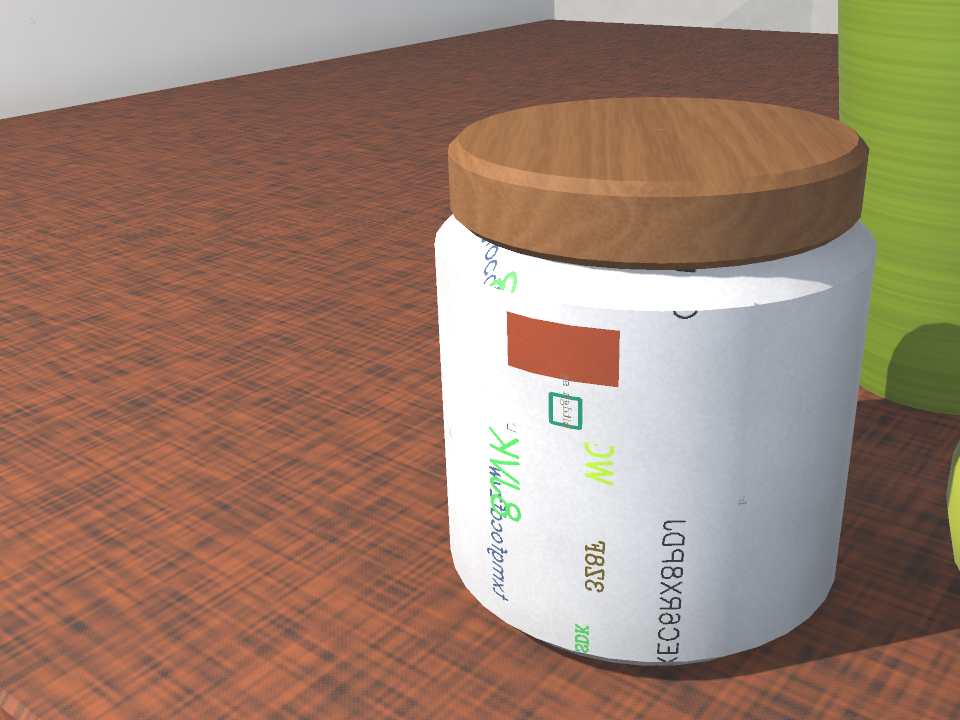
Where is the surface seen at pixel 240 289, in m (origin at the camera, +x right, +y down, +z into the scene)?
(-0.095, -0.028, 0.415)

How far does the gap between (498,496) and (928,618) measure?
0.313ft

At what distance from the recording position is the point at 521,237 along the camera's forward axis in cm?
17.8

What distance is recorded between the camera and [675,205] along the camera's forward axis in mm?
165

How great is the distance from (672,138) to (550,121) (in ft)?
0.095

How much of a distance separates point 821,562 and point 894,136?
127 mm

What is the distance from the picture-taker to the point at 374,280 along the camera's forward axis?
0.419 m

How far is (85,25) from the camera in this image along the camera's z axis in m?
0.807

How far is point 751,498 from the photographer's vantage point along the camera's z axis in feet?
0.609

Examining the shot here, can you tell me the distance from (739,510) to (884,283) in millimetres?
137

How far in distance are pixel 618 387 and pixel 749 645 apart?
0.063m

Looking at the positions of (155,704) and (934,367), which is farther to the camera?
(934,367)

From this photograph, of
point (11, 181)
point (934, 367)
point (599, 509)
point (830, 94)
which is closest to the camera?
point (599, 509)

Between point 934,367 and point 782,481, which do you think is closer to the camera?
point 782,481

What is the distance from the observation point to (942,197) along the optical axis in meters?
0.271

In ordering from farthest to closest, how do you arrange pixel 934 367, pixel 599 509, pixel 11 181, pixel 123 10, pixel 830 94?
1. pixel 123 10
2. pixel 830 94
3. pixel 11 181
4. pixel 934 367
5. pixel 599 509

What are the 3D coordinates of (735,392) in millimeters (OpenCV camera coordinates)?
(43, 5, 176)

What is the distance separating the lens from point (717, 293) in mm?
170

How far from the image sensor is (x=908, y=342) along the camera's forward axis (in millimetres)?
295

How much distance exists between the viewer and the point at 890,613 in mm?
218

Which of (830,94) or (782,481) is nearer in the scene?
(782,481)

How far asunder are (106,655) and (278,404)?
0.116 meters

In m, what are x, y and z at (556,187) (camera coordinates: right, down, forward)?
(0.013, -0.028, 0.170)
